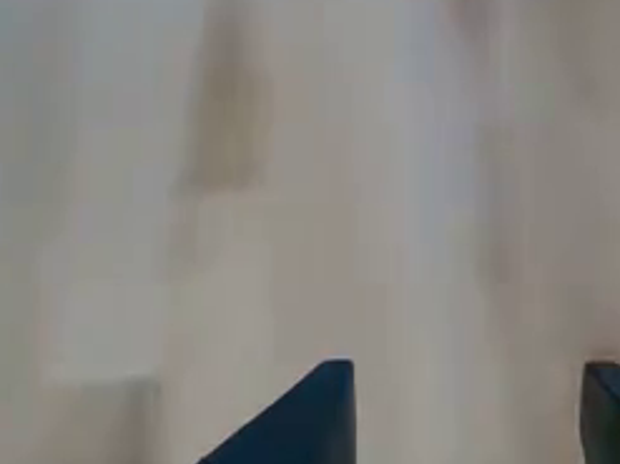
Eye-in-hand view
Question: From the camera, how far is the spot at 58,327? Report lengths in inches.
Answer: approximately 12.1 in

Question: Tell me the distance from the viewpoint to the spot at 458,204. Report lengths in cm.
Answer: approximately 29.3 cm

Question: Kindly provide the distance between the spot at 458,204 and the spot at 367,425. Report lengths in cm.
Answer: approximately 8.5 cm

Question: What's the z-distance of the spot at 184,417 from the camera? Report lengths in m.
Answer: approximately 0.286 m

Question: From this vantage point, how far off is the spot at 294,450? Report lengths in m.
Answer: approximately 0.077 m

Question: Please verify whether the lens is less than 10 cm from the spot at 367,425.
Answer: no

